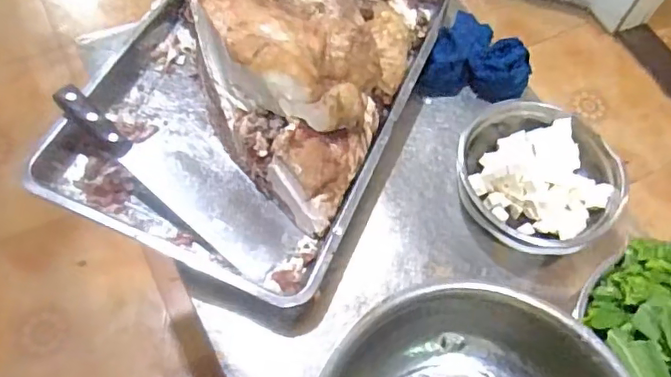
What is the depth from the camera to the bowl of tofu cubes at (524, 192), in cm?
75.4
